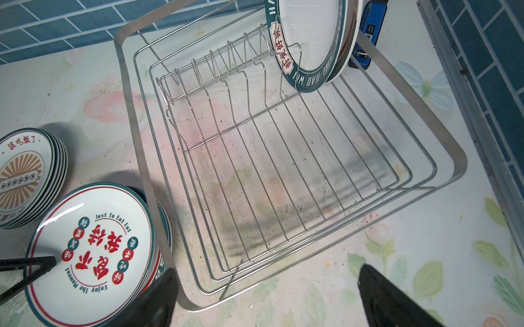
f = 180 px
Is the plate at <308, 23> to the left or right of the gripper in the image?
Answer:
right
Along the horizontal axis, is the gripper to the left of the dish rack at <295, 166>? Write 1 for yes and 0 for no.
Answer:
1
In the photo, which way is toward the plate at <308, 23> for the gripper, vertically speaking?
Answer:
up
Determine whether the plate at <308, 23> is down or up from the dish rack at <295, 166> in the image.
Answer:
up
